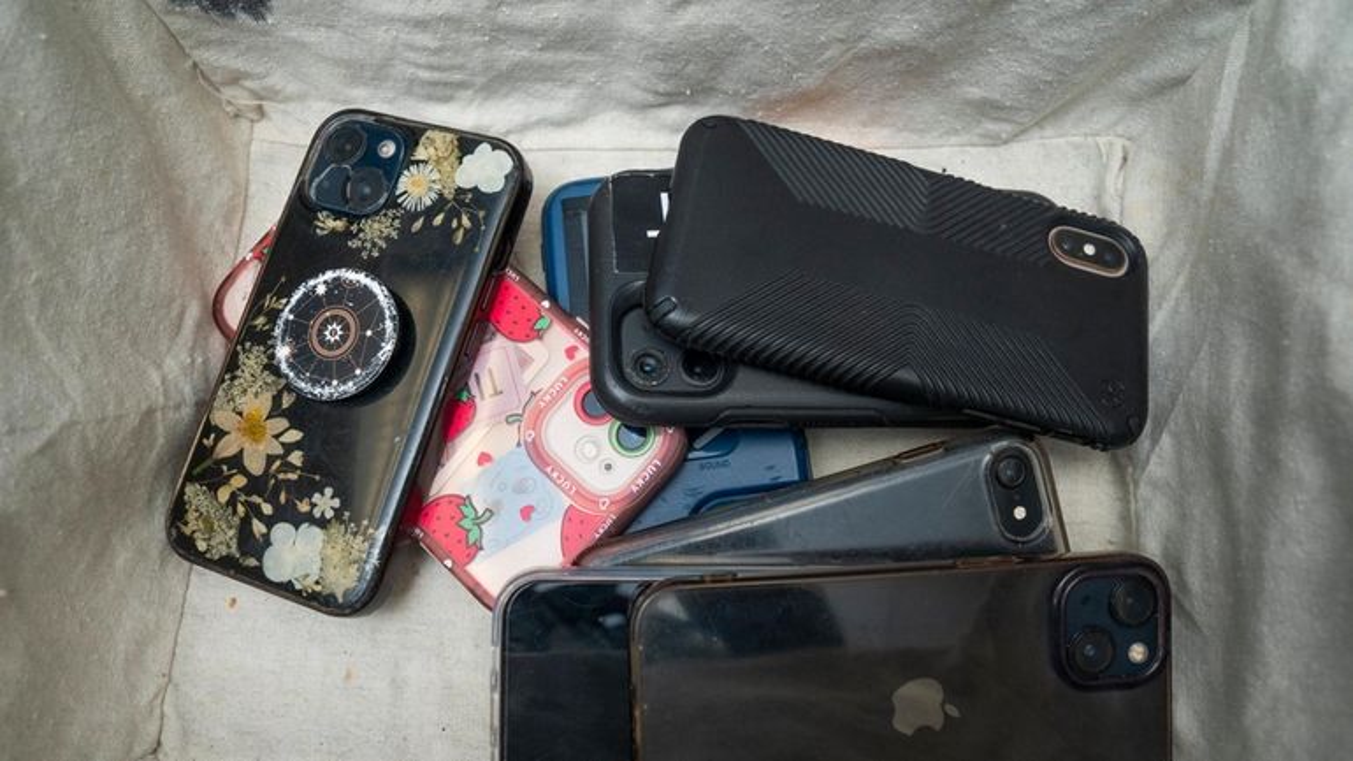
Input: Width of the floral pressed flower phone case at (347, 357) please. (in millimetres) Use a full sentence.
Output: The physical width of the floral pressed flower phone case at (347, 357) comes out to 64 mm.
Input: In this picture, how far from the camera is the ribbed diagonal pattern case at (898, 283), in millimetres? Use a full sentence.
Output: The camera is separated from the ribbed diagonal pattern case at (898, 283) by 422 mm.
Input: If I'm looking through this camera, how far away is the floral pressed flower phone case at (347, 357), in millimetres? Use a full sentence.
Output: From the lens, the floral pressed flower phone case at (347, 357) is about 435 mm away.
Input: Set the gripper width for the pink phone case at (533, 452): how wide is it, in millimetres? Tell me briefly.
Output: The pink phone case at (533, 452) measures 68 mm across.
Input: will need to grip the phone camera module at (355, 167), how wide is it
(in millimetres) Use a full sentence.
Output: Edge to edge, the phone camera module at (355, 167) spans 28 mm.
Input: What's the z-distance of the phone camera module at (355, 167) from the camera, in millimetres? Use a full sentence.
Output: The camera sees the phone camera module at (355, 167) at a depth of 453 mm.
